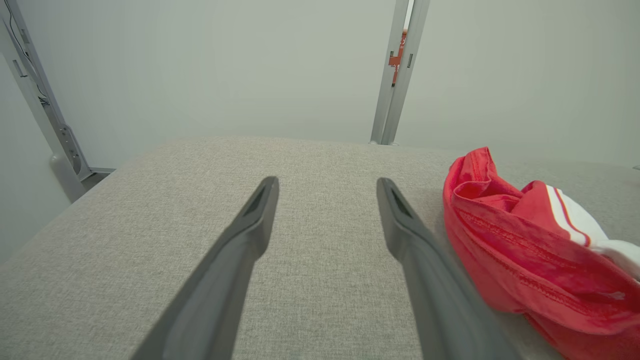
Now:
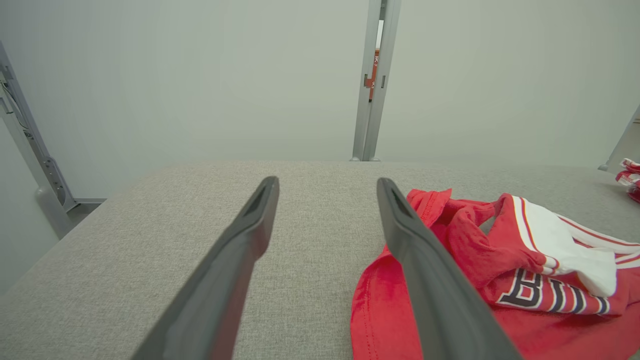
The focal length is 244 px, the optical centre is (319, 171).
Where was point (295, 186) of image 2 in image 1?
[312, 166]
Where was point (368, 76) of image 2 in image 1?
[394, 53]
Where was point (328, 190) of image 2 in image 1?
[347, 173]
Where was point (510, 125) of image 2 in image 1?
[544, 117]
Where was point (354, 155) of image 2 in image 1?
[372, 138]
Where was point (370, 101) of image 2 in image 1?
[393, 85]
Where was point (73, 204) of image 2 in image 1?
[88, 173]
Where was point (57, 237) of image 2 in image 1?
[69, 203]
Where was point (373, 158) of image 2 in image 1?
[393, 143]
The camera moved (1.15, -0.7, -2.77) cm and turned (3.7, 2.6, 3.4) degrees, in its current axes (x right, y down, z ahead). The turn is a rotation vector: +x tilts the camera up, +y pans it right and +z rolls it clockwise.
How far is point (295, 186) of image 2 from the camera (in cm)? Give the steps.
Same point in image 1: (312, 166)
Lens distortion: small
Without the rotation = (312, 166) rotated by (-3.7, -2.6, -3.4) degrees = (301, 183)
Parallax in x = 301 - 295 = 6 px, too small to triangulate
Depth: about 38.4 cm
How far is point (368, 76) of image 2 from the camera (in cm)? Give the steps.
Same point in image 1: (394, 53)
Lens distortion: small
Without the rotation = (394, 53) rotated by (-3.7, -2.6, -3.4) degrees = (374, 69)
Parallax in y = 69 - 76 = -7 px, too small to triangulate
Depth: about 69.5 cm
